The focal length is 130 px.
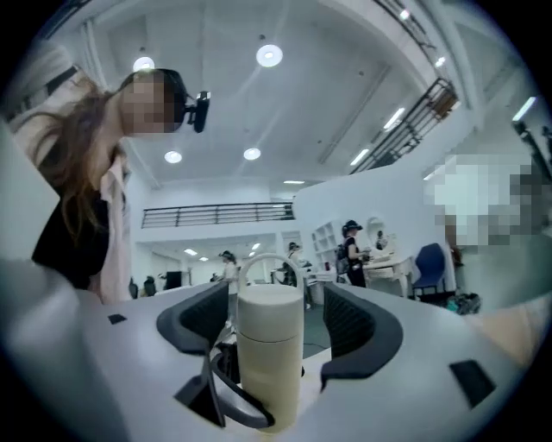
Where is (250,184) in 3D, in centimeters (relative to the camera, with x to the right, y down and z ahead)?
(-104.9, -154.1, 564.3)

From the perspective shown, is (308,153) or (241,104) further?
(308,153)

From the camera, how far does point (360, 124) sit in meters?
4.457

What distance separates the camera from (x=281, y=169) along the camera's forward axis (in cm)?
646.0

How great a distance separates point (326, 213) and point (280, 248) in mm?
2035

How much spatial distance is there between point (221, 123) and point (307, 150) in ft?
12.828

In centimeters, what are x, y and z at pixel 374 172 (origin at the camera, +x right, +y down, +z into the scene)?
(184.2, -85.5, 196.4)

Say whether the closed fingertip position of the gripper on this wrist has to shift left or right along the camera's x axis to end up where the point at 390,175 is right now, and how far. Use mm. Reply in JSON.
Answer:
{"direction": "right", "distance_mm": 1949}

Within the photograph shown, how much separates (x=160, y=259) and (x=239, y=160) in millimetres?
6144

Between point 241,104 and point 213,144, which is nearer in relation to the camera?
point 241,104

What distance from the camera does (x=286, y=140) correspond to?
16.490 ft

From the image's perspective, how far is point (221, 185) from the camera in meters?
5.253

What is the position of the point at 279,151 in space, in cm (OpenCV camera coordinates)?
(25.9, -303.1, 547.3)

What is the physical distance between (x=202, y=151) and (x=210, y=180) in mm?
1292

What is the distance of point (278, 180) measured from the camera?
6.374 m

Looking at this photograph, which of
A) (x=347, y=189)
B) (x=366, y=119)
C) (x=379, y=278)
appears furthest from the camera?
(x=366, y=119)

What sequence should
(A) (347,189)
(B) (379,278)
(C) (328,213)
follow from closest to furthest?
(B) (379,278) → (A) (347,189) → (C) (328,213)

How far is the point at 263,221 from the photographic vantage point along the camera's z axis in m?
4.740

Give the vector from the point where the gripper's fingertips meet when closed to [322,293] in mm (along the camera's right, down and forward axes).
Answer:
(1098, 1634, 2525)

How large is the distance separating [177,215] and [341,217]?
211.87 inches

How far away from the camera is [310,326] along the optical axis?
5.582 ft

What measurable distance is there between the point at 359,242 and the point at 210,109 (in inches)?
224.31

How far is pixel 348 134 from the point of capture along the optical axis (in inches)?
194.93

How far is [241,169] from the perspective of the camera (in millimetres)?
5878

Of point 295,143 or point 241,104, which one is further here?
point 295,143

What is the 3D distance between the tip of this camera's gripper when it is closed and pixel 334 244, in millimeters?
3097

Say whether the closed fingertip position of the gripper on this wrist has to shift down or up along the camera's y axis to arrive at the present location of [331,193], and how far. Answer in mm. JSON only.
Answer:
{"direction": "up", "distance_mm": 689}
